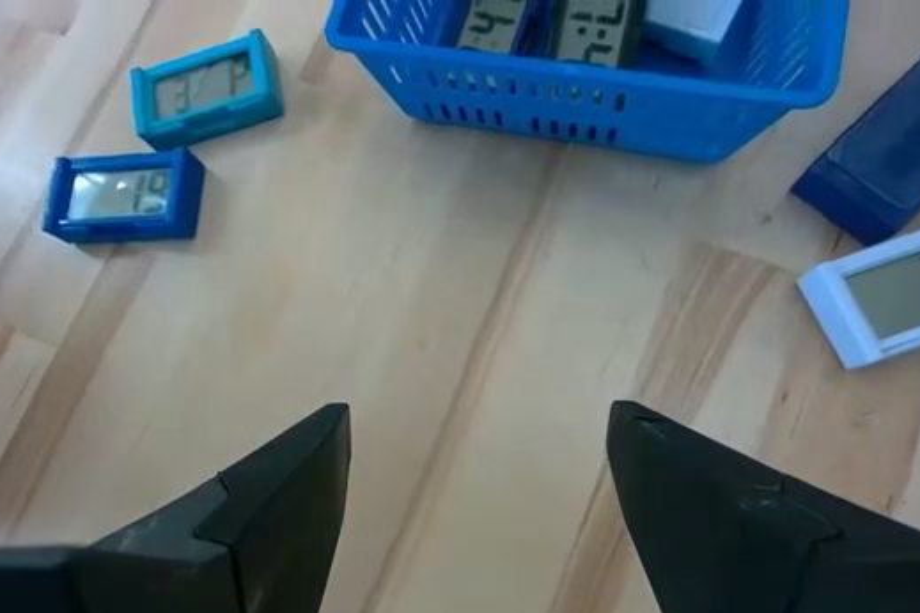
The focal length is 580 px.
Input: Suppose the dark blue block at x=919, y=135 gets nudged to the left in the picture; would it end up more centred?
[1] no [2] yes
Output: 2
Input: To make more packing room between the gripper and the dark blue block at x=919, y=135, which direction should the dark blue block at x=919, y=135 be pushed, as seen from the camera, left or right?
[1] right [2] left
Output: 1
